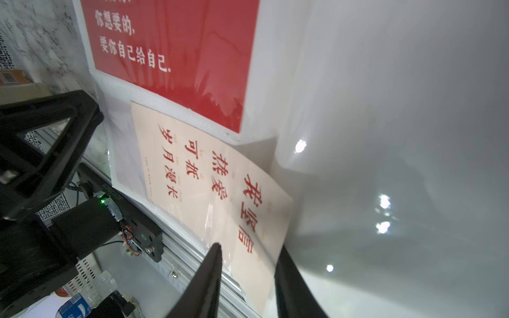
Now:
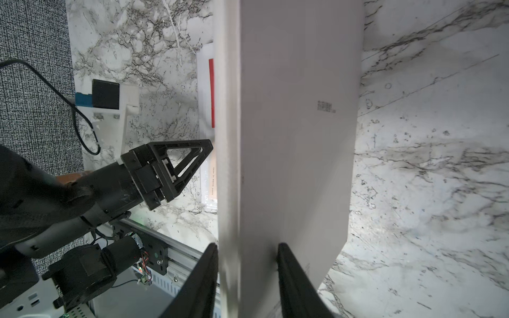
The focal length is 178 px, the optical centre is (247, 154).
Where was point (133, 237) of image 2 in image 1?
[105, 203]
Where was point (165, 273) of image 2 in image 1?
[159, 259]
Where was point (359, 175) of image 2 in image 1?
out of view
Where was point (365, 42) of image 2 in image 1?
out of view
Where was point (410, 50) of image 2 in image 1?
out of view
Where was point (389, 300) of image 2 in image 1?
out of view
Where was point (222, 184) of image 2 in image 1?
moved
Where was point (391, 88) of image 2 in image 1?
out of view
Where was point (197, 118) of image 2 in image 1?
out of view
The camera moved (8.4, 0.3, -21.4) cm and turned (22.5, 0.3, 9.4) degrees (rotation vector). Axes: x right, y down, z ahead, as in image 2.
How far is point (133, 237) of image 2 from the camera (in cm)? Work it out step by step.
Match in image 1: (105, 203)
Lens distortion: small, but non-square pixels can throw off triangulation
Depth ≈ 41.8 cm
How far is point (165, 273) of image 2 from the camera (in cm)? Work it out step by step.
Match in image 1: (159, 259)
Lens distortion: small, but non-square pixels can throw off triangulation
Depth ≈ 39.1 cm
